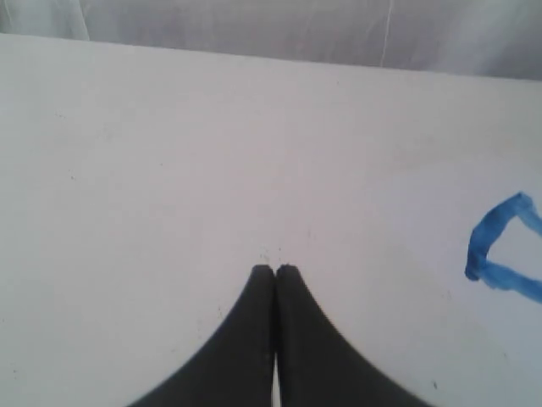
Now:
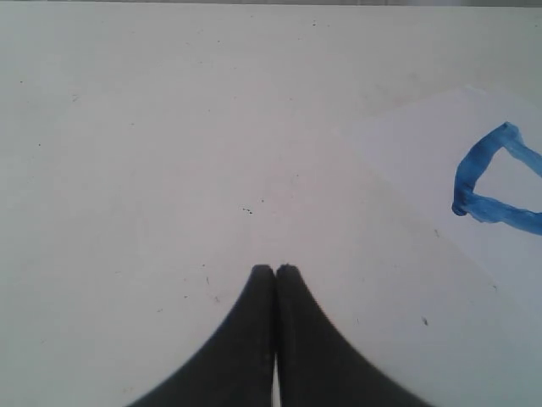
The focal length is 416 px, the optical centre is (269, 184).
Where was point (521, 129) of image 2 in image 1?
[534, 200]
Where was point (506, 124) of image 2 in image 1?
[520, 193]
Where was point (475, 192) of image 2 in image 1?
[488, 258]
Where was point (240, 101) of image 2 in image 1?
[264, 150]
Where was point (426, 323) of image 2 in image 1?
[435, 386]
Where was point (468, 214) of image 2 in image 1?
[481, 279]
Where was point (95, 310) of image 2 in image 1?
[114, 344]
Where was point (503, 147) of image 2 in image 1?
[517, 216]
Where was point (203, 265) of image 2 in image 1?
[220, 308]
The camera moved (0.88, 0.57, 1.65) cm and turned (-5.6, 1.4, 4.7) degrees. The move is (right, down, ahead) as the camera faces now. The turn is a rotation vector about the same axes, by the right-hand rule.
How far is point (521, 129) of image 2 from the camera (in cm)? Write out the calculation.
In image 1: (534, 200)
Lens distortion: small
Corrected for the turn = (534, 200) rotated by (5.6, -1.4, -4.7) degrees = (520, 138)
Parallax in y = 138 - 129 = 9 px, too small to triangulate
Depth ~ 39.5 cm
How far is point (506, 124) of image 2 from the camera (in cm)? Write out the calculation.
In image 1: (520, 193)
Lens distortion: small
Corrected for the turn = (520, 193) rotated by (5.6, -1.4, -4.7) degrees = (506, 132)
Parallax in y = 132 - 124 = 8 px, too small to triangulate
Depth ~ 40.3 cm
